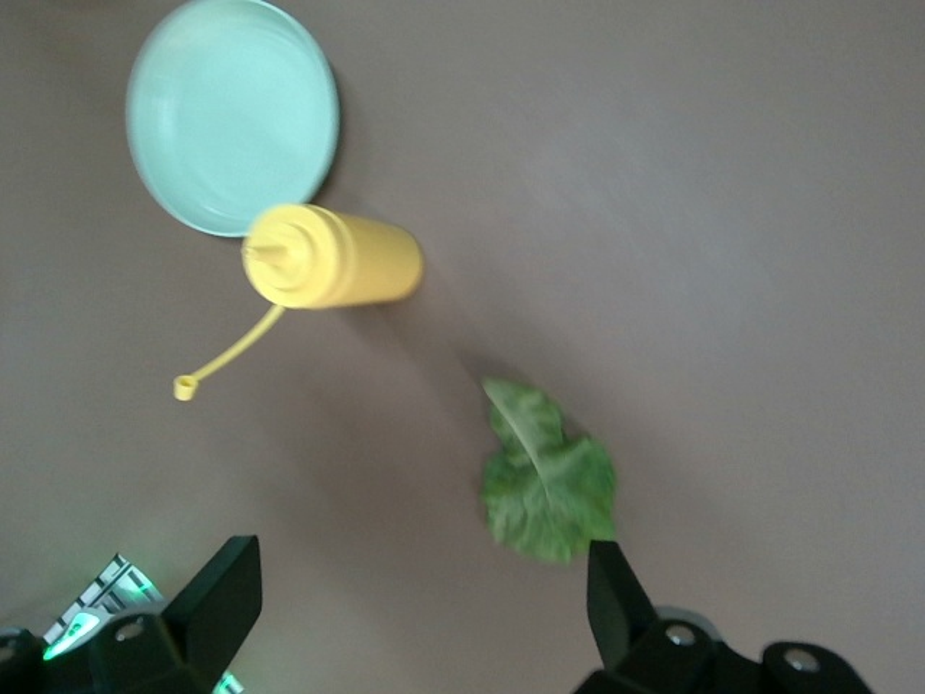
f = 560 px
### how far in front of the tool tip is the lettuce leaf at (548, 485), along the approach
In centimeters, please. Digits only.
28.7

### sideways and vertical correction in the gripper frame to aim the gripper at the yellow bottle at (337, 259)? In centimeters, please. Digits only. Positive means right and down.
[-6.1, -9.3]

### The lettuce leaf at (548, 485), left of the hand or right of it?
right

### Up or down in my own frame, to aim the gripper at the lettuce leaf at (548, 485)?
down

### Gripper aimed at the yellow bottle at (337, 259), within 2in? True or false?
false

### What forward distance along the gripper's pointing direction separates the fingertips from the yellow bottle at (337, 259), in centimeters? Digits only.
17.0

